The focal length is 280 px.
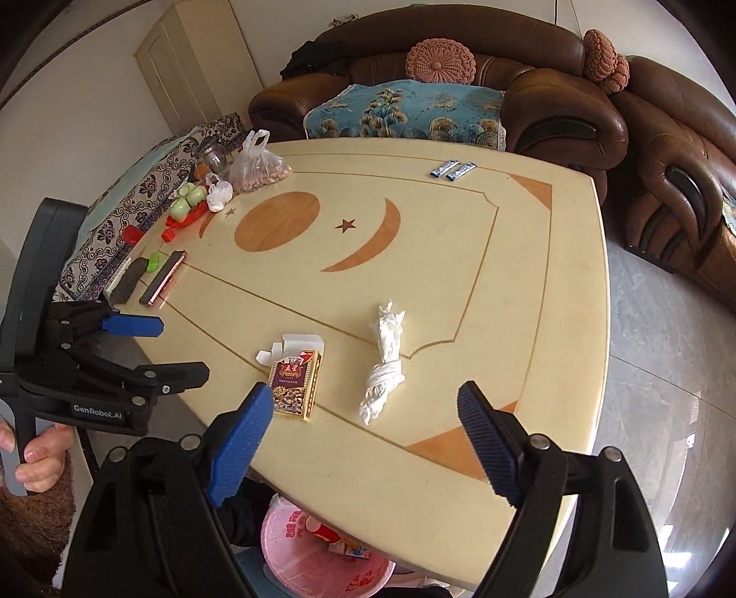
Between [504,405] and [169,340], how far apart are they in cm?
56.1

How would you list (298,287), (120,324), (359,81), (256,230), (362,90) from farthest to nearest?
(359,81), (362,90), (256,230), (298,287), (120,324)

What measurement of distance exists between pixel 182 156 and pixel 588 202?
2083 millimetres

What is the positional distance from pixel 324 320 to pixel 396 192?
30.2 cm

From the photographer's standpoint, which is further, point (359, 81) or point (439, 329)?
point (359, 81)

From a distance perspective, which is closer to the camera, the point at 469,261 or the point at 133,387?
the point at 133,387

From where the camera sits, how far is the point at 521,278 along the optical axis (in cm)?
35.8

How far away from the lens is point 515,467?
0.217 feet

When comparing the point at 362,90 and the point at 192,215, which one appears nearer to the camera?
the point at 192,215

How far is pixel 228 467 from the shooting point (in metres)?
0.07

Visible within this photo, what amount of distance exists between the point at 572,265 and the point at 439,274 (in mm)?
219

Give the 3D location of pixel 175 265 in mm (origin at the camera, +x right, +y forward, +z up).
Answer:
(-442, 552, 107)

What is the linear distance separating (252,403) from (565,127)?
1107 mm

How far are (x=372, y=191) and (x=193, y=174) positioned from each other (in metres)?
0.78

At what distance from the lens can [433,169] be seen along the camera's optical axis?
1.795ft

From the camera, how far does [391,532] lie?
22.8cm

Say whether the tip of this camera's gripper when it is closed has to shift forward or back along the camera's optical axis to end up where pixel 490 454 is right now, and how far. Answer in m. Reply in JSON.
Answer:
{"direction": "back", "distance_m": 0.048}

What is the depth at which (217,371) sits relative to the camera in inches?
15.16

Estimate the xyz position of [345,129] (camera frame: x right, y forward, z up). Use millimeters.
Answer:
(-86, 1088, 820)

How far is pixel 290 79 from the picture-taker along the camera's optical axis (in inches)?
47.82

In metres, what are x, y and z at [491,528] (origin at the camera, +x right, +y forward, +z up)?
(0.131, 0.206, -0.226)

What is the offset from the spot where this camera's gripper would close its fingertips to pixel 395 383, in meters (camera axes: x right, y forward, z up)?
(0.033, 0.174, -0.043)

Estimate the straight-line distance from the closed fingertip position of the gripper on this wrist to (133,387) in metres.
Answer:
0.12

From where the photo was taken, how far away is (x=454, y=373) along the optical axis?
0.31 metres

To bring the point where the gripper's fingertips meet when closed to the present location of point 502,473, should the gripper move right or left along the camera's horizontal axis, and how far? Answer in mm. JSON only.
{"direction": "right", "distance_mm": 42}

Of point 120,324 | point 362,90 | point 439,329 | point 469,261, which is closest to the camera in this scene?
point 120,324

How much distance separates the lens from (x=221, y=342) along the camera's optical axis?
1.362 feet
